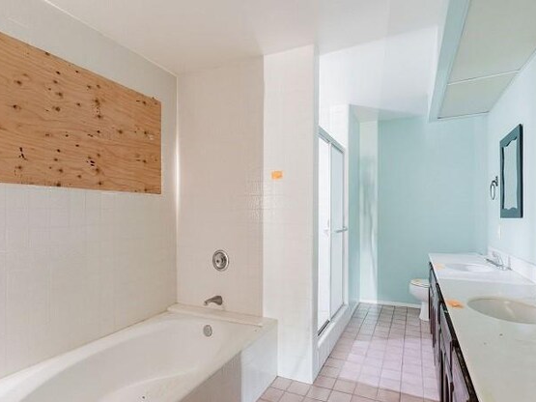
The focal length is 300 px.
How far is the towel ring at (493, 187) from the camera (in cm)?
282.2
